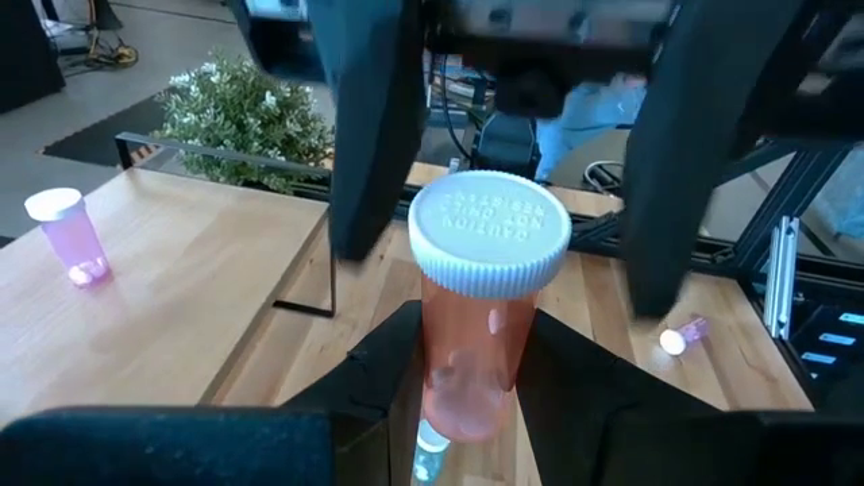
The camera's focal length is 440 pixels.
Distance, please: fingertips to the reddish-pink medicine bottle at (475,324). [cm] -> 3.2 cm
